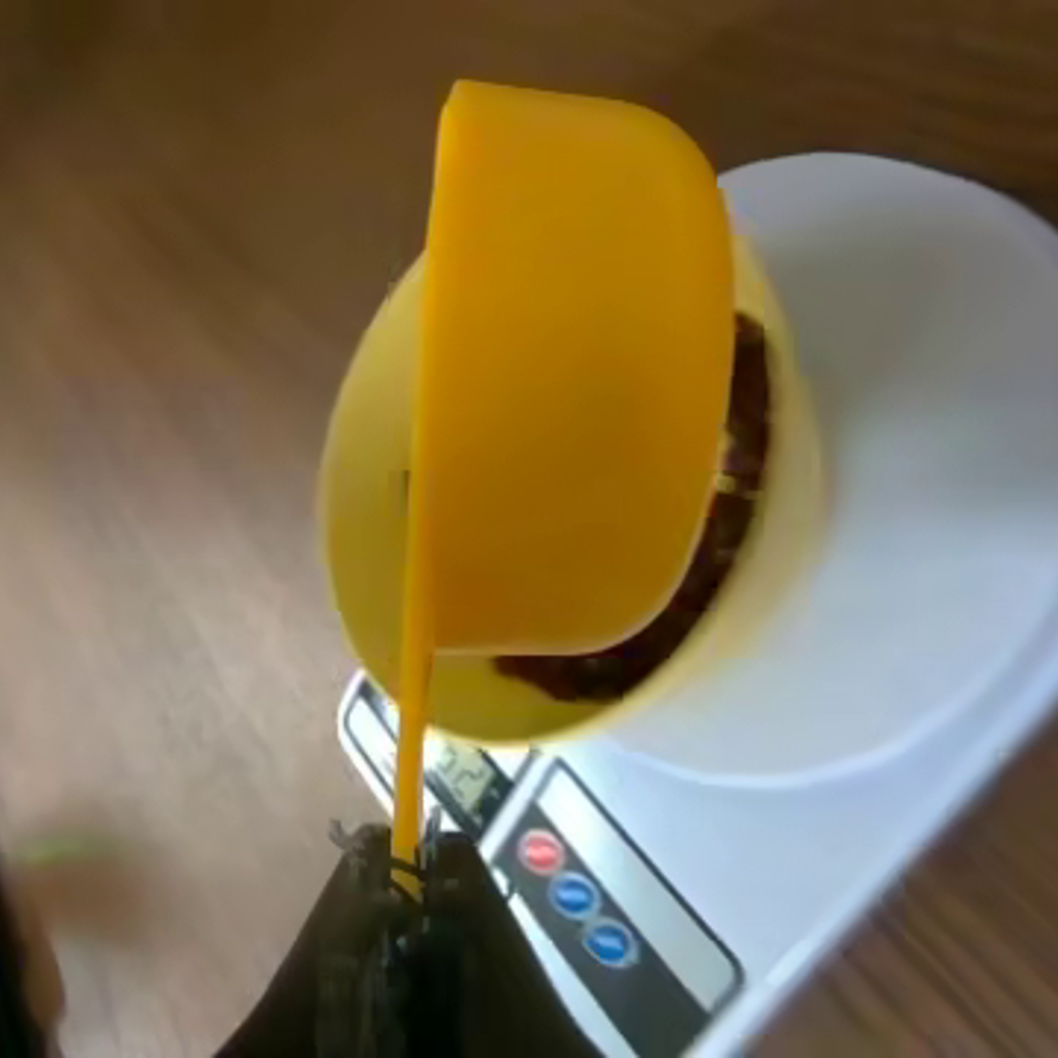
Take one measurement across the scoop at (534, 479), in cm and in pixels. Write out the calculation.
Physical span ≈ 3.3 cm
Opposite edges: (411, 470), (709, 494)
Span in pixels = √((709 - 411)² + (494 - 470)²) = 299 px
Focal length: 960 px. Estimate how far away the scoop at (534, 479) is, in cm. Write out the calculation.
Depth = focal length · physical span / span in pixels = 960 · 3.3 / 299 = 10.6 cm
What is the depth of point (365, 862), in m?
0.083
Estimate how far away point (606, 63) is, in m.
0.310
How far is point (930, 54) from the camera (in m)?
0.238
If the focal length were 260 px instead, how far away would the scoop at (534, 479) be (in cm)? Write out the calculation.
Depth = focal length · physical span / span in pixels = 260 · 3.3 / 299 = 2.9 cm
